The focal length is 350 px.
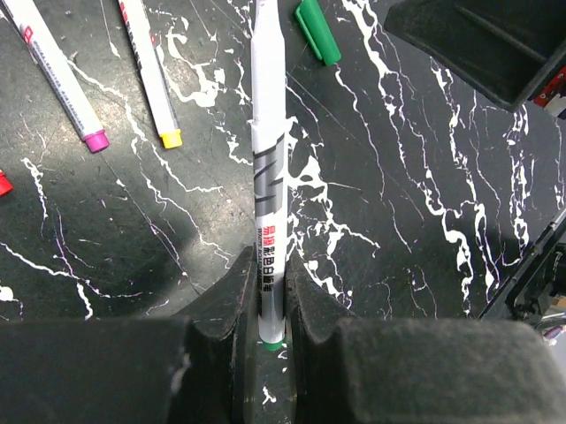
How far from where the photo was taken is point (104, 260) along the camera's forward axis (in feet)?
0.559

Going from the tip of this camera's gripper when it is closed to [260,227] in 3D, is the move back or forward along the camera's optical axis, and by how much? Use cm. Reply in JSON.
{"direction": "back", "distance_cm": 4.2}

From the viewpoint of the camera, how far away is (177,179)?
184mm

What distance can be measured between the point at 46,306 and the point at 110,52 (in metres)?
0.123

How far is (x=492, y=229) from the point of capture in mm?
352

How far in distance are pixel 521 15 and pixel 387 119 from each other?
0.117 m

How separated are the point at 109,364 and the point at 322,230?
212mm

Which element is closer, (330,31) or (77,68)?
(77,68)

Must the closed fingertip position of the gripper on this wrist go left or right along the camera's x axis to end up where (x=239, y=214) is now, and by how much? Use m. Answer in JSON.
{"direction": "left", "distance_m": 0.020}

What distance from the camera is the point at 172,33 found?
176 millimetres

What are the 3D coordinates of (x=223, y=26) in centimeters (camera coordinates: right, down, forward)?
(-2.9, -10.3, 18.9)

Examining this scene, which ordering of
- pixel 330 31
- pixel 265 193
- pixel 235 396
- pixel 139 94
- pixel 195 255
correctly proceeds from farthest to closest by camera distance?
pixel 330 31 > pixel 195 255 > pixel 139 94 > pixel 265 193 > pixel 235 396

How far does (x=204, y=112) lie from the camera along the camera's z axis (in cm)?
18.8

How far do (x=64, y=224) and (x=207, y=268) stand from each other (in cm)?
7.5

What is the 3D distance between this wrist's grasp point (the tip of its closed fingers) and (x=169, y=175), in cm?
7.5

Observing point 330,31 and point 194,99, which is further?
point 330,31

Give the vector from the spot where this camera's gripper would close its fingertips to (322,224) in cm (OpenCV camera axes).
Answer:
(3.3, -1.2, 8.9)

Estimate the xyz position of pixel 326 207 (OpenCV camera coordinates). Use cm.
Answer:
(3.4, -0.5, 23.8)

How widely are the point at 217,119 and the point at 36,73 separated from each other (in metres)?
0.084

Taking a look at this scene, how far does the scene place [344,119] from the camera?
23.9 cm

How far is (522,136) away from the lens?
0.365m

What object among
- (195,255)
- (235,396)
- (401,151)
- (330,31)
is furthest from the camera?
(401,151)

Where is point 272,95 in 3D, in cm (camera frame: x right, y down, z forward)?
(-0.1, -2.9, 8.4)

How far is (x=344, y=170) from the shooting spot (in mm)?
243

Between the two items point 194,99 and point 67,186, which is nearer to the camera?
point 67,186

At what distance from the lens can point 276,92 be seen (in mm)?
84

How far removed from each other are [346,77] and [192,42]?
10.7 cm
